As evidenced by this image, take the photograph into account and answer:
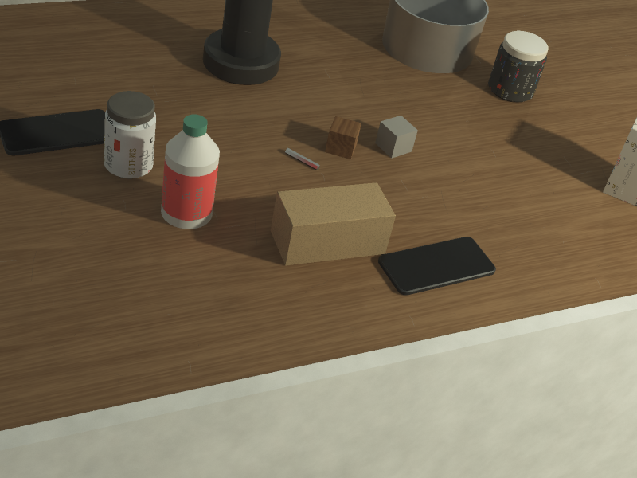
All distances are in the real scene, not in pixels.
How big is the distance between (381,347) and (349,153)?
37.5 cm

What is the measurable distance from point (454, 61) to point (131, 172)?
2.077 feet

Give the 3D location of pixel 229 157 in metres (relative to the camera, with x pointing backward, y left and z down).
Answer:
(-1.478, 0.129, -0.119)

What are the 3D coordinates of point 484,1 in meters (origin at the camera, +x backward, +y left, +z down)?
(-1.760, -0.288, -0.411)

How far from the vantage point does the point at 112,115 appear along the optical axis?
1.340 meters

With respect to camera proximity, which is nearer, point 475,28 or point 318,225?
point 318,225

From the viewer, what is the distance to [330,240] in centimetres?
132.2

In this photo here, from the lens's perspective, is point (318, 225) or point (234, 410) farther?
point (318, 225)

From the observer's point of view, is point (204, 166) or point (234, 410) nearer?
point (234, 410)

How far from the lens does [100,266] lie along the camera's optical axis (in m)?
1.273

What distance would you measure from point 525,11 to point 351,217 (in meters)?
0.850

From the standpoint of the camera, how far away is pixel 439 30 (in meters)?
1.684

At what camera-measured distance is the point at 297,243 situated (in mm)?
1305

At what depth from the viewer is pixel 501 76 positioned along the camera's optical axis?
66.49 inches

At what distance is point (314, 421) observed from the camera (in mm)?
1016

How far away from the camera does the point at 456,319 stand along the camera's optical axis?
130.4cm

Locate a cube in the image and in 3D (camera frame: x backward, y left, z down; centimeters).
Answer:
(396, 136), at (-151.4, -11.6, -15.3)

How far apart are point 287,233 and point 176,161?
16.9 cm
